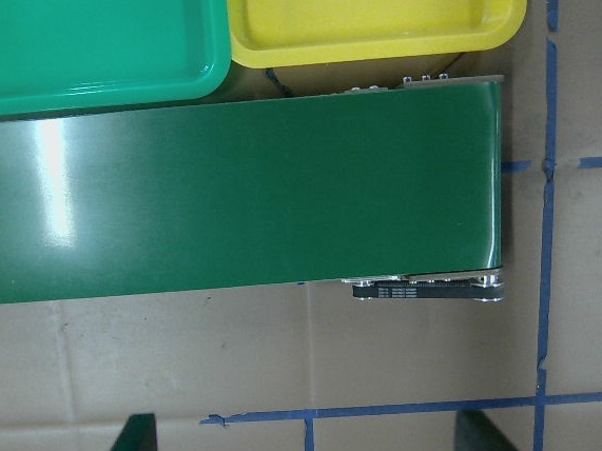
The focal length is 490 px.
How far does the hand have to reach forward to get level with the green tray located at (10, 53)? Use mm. 304
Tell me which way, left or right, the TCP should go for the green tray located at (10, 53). left
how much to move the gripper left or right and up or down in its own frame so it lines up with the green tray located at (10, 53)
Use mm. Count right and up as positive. [-248, 207]
